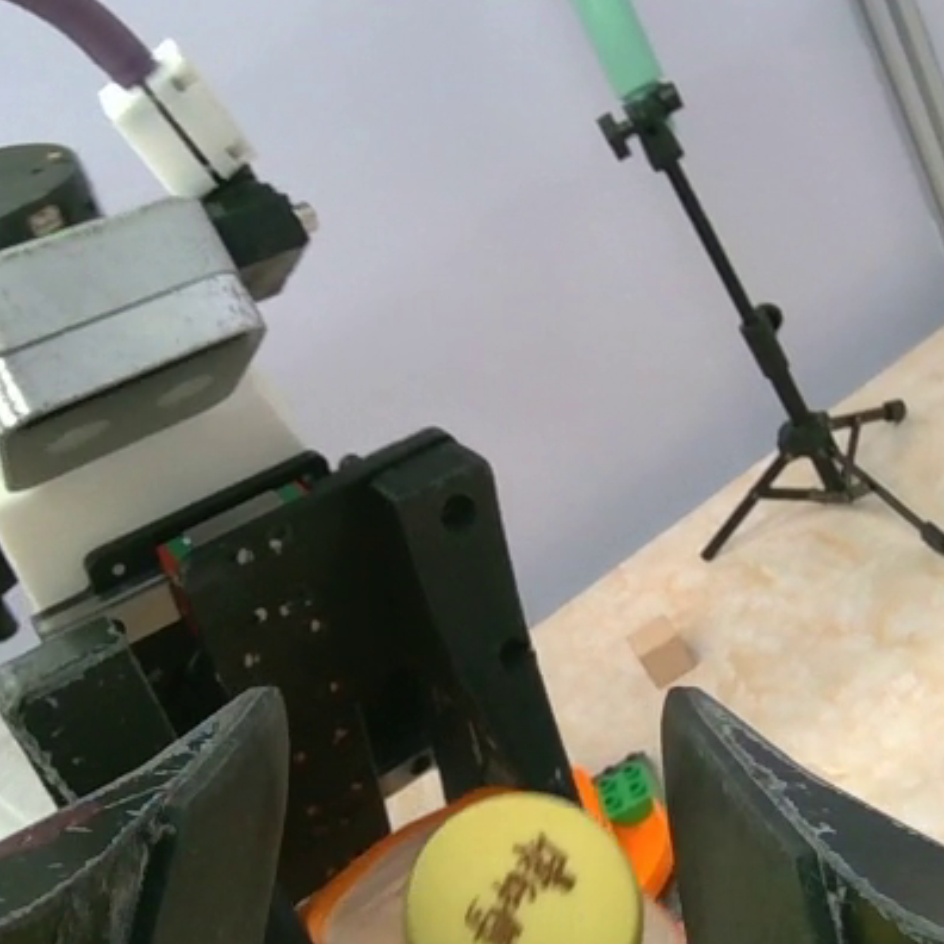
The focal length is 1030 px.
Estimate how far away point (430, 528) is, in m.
0.192
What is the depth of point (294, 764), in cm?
20.9
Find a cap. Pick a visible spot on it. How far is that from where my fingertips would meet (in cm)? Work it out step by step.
Where the fingertips would meet: at (475, 709), depth ≈ 14.9 cm
Cap: at (520, 895), depth ≈ 12.3 cm
Ahead = object depth - fingertip depth = 12.3 - 14.9 = -2.6 cm
Right of the fingertips ≈ 0.6 cm
Down from the fingertips ≈ 1.9 cm
Total distance = sqrt(ahead^2 + right^2 + down^2) = sqrt((-2.6)^2 + 0.6^2 + 1.9^2) = 3.3 cm
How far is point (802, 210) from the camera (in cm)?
85.4
